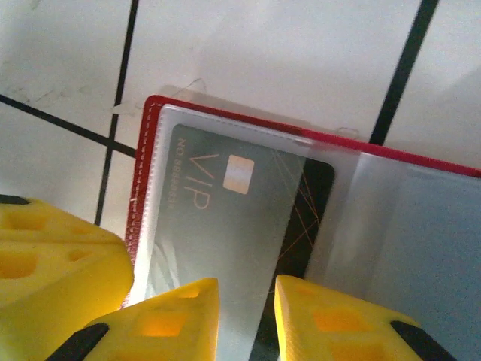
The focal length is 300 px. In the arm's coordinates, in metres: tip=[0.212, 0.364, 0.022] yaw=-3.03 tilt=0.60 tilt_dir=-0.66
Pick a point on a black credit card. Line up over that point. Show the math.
Black credit card: pixel (243, 203)
Spot straight below the gripper: (256, 284)
Error right in the image: about -0.004 m
Error up in the image: about 0.028 m
Image right, in the arm's axes = (cos(yaw), sin(yaw)) = (cos(-3.03), sin(-3.03)) = (-0.994, -0.111)
Image up, in the arm's axes = (-sin(yaw), cos(yaw)) = (0.111, -0.994)
Move = error right * image right + error up * image up = -0.004 * (-0.994, -0.111) + 0.028 * (0.111, -0.994) = (0.007, -0.027) m
Target = tip + move = (0.212, 0.364) + (0.007, -0.027) = (0.219, 0.337) m
Distance to move = sqrt(0.007^2 + (-0.027)^2) = 0.028 m
Already lined up (within 0.02 m)? 0.028 >= 0.02, so no
